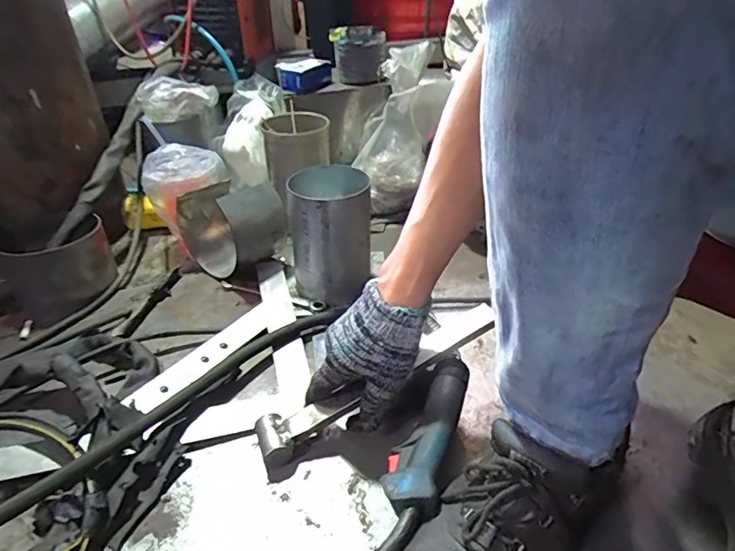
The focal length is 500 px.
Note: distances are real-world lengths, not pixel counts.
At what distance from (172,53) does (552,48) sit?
39.47 inches

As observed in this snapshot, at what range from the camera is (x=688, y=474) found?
503 mm

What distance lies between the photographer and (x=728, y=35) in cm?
17.5

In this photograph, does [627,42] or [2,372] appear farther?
[2,372]

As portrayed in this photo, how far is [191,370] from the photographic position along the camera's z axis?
62.6 cm

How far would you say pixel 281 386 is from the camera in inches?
24.07

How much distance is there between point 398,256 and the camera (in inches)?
19.30

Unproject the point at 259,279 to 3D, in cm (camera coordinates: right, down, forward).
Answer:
(-16.4, 0.7, 76.2)

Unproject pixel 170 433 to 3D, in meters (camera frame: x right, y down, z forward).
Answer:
(-0.212, 0.169, 0.537)

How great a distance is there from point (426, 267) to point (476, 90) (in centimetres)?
16.6

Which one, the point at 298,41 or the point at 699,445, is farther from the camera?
the point at 298,41

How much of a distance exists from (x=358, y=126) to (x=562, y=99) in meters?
0.860

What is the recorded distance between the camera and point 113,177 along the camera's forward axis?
0.844m

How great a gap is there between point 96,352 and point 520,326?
21.74 inches

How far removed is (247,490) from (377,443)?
0.141m

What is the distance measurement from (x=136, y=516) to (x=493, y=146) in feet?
1.547

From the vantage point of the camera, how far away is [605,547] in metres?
0.450

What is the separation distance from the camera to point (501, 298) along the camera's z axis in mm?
315

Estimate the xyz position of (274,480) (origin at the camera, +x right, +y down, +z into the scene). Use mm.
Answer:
(-95, 209, 511)

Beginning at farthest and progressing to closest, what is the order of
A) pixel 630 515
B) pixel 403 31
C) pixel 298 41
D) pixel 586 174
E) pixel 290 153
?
1. pixel 403 31
2. pixel 298 41
3. pixel 290 153
4. pixel 630 515
5. pixel 586 174

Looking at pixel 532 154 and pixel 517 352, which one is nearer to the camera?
pixel 532 154

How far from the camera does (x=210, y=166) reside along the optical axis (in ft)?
2.652

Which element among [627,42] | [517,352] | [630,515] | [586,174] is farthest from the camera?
[630,515]
